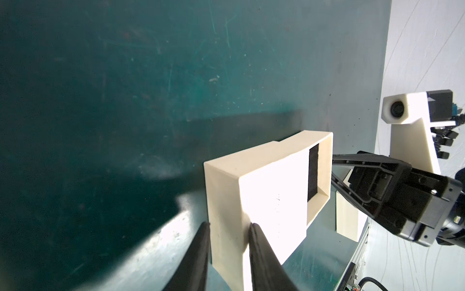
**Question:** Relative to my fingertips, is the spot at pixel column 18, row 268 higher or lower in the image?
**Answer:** In the image, the spot at pixel column 18, row 268 appears lower than the fingertips.

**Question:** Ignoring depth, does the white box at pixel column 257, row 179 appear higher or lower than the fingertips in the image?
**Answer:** In the image, the white box at pixel column 257, row 179 appears higher than the fingertips.

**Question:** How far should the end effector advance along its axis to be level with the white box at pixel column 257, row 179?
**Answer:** 1.3cm along the approach axis.

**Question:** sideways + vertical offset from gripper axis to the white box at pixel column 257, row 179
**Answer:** Go 1.6cm to the right and 2.7cm up.

